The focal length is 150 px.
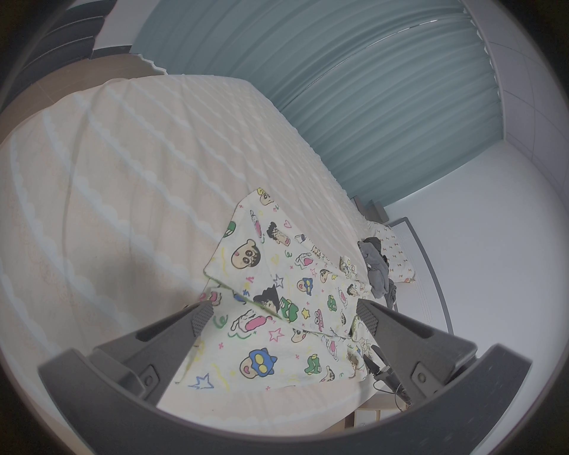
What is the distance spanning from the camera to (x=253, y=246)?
0.803 feet

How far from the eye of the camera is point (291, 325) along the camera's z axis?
0.225 metres

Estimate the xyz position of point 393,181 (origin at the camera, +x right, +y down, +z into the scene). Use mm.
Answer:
(1298, -537, 1532)

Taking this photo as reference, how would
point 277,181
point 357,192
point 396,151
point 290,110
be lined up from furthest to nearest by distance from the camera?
point 357,192, point 396,151, point 290,110, point 277,181

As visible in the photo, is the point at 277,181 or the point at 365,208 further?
the point at 365,208

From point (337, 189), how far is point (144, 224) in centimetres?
113.7

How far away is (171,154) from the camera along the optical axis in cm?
20.6

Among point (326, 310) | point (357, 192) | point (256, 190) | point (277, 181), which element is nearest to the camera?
point (256, 190)

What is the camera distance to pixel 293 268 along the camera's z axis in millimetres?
309

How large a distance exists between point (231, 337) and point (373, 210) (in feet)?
6.784

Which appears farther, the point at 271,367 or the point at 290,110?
the point at 290,110

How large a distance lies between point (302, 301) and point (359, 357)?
0.876 ft

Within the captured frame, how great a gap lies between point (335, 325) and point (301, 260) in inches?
7.66

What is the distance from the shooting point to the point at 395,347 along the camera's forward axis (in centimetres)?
5.0

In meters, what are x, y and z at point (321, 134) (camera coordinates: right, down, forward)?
(0.339, -0.839, 1.233)

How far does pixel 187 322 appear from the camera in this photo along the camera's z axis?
6.6 cm

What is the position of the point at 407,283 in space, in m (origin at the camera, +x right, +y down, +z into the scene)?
(1.153, 0.521, 1.141)

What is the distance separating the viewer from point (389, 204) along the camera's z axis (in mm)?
1827

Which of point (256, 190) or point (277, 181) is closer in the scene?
point (256, 190)

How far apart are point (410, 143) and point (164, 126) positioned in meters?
1.877

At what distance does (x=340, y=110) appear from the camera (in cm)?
105.7

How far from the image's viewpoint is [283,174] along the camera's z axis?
1.583 ft

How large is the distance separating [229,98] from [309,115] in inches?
35.72
